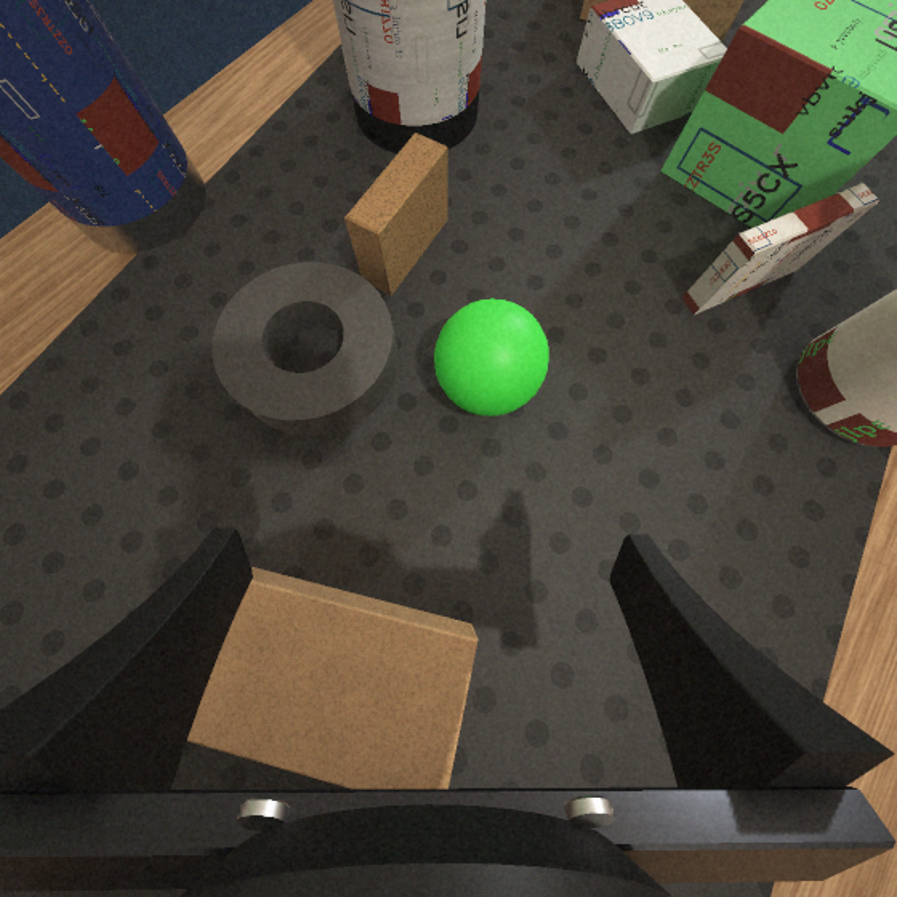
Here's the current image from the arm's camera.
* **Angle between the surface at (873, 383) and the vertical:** 0 degrees
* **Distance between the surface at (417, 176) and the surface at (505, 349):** 3.3 inches
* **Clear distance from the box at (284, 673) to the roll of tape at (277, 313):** 2.1 inches
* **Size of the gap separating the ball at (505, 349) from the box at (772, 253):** 3.1 inches
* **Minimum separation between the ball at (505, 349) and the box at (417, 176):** 1.6 inches
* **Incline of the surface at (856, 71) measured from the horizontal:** 0 degrees
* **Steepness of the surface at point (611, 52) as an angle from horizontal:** 90 degrees
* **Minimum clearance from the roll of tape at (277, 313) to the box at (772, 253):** 5.2 inches
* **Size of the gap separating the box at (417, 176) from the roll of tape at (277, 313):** 0.3 inches
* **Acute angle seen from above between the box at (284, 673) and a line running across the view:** 14 degrees
